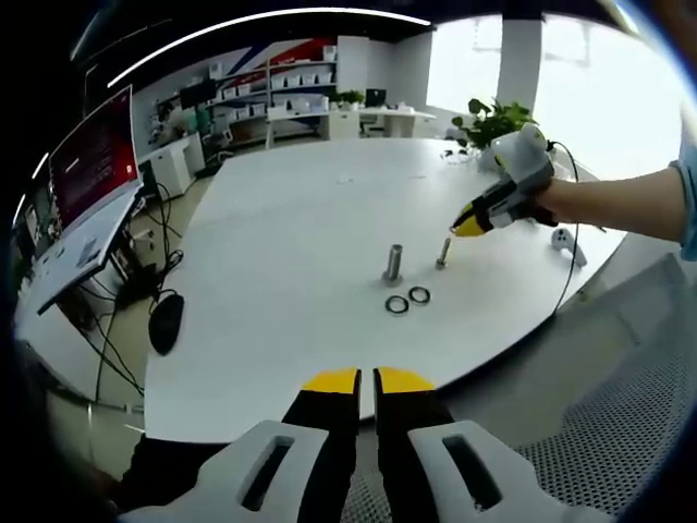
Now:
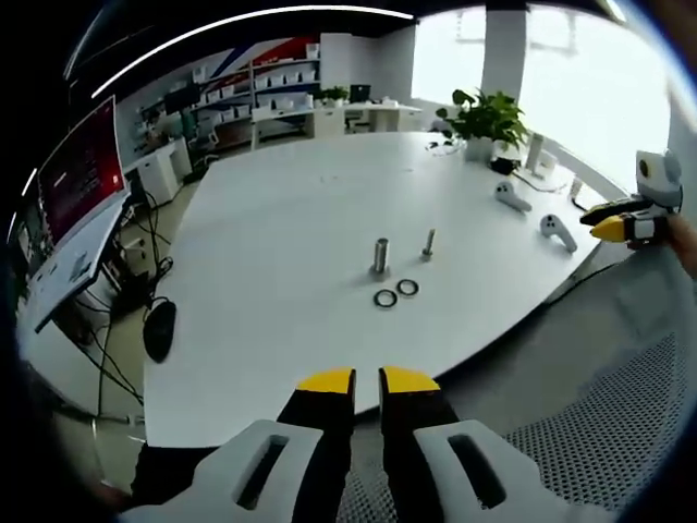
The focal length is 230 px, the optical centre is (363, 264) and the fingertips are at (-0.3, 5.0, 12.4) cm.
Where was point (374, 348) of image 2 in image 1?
[383, 351]
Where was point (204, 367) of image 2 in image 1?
[209, 363]
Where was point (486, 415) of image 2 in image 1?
[489, 425]
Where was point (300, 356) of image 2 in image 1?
[307, 357]
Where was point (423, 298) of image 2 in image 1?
[434, 306]
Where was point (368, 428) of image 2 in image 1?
[373, 430]
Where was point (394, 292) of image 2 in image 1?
[406, 299]
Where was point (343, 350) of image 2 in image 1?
[351, 351]
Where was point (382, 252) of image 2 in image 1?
[397, 258]
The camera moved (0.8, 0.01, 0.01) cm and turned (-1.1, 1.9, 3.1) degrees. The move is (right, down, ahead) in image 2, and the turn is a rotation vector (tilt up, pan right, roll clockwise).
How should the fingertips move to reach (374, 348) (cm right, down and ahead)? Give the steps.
Same point in image 1: (383, 351)
Lens distortion: small
With the camera's turn undone = (383, 351) rotated by (1.1, -1.9, -3.1) degrees = (380, 345)
Disparity in x = 380 - 374 = 6 px, too small to triangulate
Estimated depth ≈ 27.9 cm
Right of the camera ≈ 1.4 cm
Down from the camera ≈ 10.6 cm
Offset = (right, down, depth) - fingertips = (1.4, 10.6, 27.9) - (-0.3, 5.0, 12.4) = (1.7, 5.6, 15.5) cm
Would the fingertips close on that exact spot? no
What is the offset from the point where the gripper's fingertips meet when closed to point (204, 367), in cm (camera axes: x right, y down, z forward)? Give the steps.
Same point in image 1: (209, 363)
Lens distortion: too large to triangulate
Estimated depth ≈ 23.9 cm
Right of the camera ≈ -22.1 cm
Down from the camera ≈ 14.3 cm
Offset = (right, down, depth) - fingertips = (-22.1, 14.3, 23.9) - (-0.3, 5.0, 12.4) = (-21.8, 9.3, 11.5) cm
Would the fingertips close on that exact spot? no
